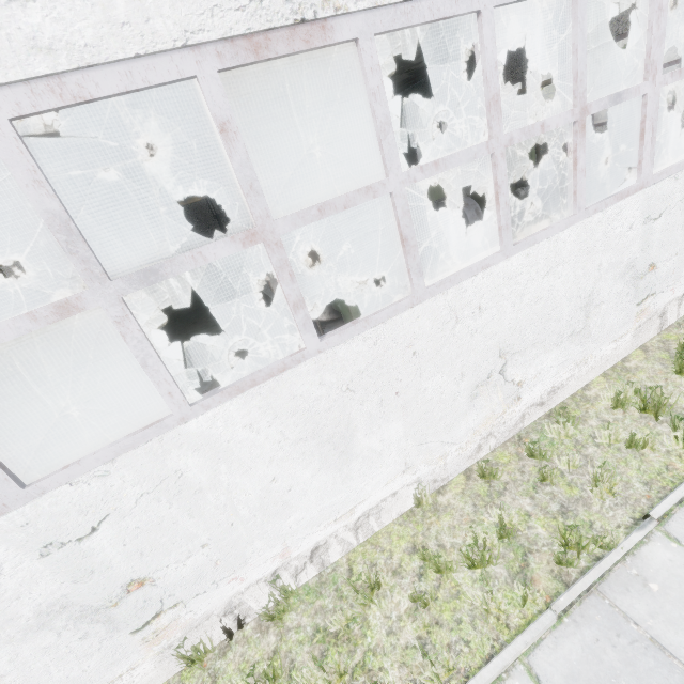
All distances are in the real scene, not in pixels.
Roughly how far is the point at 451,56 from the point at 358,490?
1892 centimetres

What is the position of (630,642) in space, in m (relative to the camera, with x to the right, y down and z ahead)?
(2.48, 2.59, 2.94)

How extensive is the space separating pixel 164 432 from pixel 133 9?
2.98 metres

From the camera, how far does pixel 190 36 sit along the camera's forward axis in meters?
2.26

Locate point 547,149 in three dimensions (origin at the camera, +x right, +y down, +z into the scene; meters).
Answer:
(8.72, -8.17, 14.49)

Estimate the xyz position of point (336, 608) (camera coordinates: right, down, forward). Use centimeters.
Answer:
(-6, 286, 367)

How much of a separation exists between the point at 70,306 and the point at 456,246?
12164 millimetres

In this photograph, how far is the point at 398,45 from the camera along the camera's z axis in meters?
10.9

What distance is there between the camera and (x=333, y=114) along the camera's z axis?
65.3ft

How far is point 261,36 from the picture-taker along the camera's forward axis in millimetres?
2451

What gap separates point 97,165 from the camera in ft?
42.0

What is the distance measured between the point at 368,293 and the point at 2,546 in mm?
7904

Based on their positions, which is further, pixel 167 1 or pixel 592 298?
pixel 592 298

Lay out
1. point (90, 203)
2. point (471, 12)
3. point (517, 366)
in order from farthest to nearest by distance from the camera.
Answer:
point (90, 203), point (517, 366), point (471, 12)

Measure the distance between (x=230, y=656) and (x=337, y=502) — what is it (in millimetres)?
1970

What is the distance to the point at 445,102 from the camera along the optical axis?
1791 centimetres

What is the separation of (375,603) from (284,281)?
3.52m

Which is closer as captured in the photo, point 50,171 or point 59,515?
point 59,515

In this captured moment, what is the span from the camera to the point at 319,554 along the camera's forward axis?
13.7 ft

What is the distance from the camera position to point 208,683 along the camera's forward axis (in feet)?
11.8

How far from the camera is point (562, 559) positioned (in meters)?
3.61

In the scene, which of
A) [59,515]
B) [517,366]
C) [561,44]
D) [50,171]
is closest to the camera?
[59,515]
